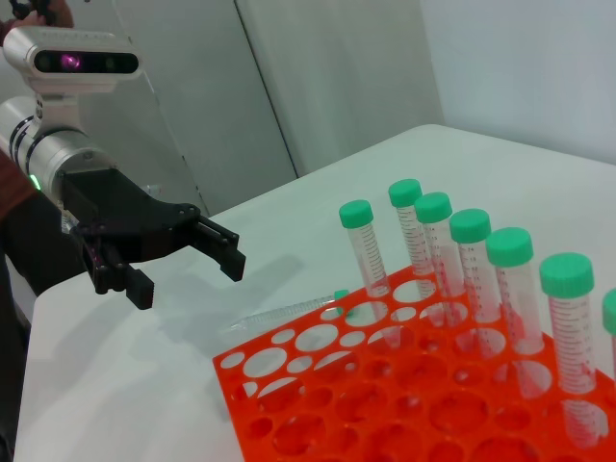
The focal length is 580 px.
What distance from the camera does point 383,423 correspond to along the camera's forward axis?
1.009ft

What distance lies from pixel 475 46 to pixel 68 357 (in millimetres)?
574

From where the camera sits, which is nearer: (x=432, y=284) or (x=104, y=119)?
(x=432, y=284)

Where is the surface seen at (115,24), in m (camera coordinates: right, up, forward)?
(-0.591, 0.616, 1.743)

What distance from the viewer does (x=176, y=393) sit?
46.6cm

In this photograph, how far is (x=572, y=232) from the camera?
0.498 metres

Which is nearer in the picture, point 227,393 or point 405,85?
point 227,393

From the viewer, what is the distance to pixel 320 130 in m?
1.711

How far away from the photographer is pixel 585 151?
24.66 inches

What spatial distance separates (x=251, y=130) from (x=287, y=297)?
1.473m

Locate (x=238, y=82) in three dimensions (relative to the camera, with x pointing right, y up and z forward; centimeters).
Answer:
(-24.6, 48.4, 188.5)

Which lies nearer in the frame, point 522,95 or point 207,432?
point 207,432

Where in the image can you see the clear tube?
[281,312]

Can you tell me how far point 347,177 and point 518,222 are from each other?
0.285m

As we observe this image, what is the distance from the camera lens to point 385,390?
0.332m

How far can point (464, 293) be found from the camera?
0.365m

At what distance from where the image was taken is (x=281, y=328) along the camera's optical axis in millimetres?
408

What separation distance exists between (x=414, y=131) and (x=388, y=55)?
404 millimetres
